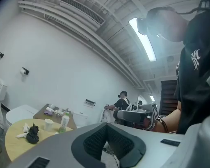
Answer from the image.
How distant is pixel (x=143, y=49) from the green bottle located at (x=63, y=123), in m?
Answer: 1.90 metres.
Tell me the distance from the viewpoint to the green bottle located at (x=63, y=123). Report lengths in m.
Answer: 0.35 metres.
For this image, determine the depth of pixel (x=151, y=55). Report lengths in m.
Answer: 1.17 metres.
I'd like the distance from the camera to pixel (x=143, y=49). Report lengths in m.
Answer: 1.28 metres.
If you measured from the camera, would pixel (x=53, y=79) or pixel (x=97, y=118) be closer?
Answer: Pixel (x=53, y=79).
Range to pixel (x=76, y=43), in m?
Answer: 1.40 metres.
